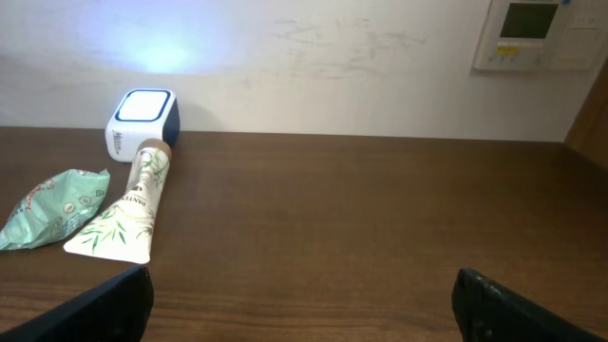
the white tube at column 115, row 237 left/right from fingers: Left by 18.9 centimetres.
